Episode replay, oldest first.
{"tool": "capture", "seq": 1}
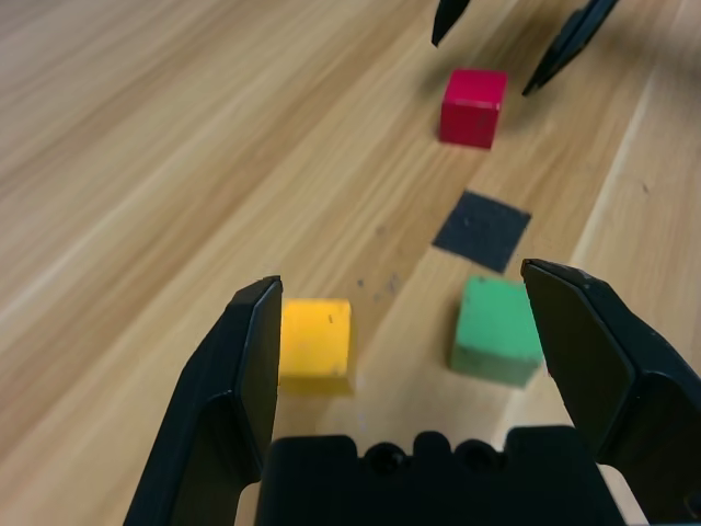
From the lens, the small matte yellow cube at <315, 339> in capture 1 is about 21.4 centimetres away.
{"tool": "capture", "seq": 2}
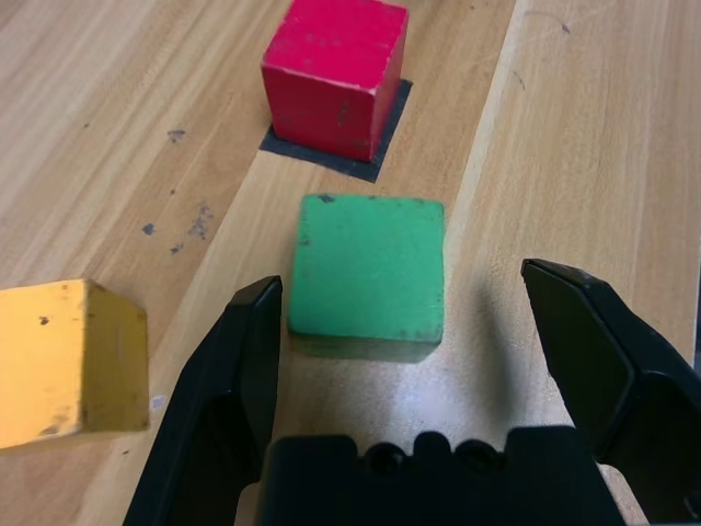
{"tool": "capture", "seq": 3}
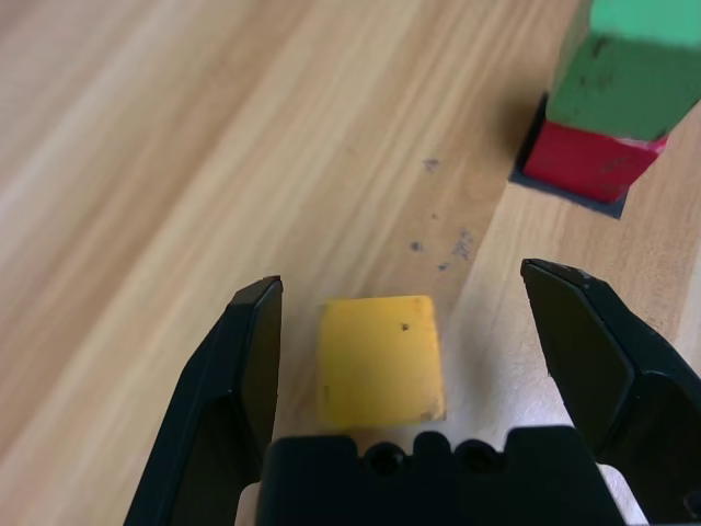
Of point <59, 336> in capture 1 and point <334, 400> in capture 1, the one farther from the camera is point <59, 336> in capture 1.
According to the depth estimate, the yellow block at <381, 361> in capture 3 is 13.4 centimetres from the camera.
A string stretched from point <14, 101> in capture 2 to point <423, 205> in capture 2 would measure 18.1 centimetres.
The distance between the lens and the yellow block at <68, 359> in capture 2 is 10.7 centimetres.
